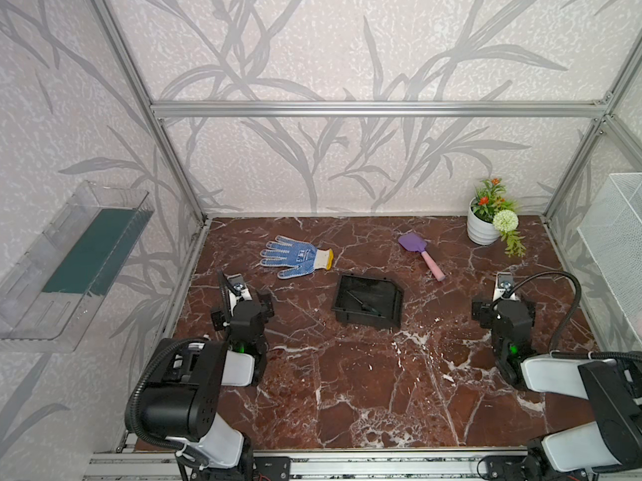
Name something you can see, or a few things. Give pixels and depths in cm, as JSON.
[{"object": "purple pink toy spatula", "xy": [410, 240], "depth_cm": 116.9}, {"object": "blue white work glove", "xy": [299, 258], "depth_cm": 111.7}, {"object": "potted artificial flower plant", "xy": [494, 217], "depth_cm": 103.7}]
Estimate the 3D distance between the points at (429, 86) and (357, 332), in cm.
66.6
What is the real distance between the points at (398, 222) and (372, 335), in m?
0.417
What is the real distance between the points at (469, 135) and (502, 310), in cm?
56.0
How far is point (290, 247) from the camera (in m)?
1.149
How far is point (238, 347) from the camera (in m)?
0.744
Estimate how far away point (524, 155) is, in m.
1.111
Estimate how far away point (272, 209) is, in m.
1.261
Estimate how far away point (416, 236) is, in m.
1.179
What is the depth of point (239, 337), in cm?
73.0
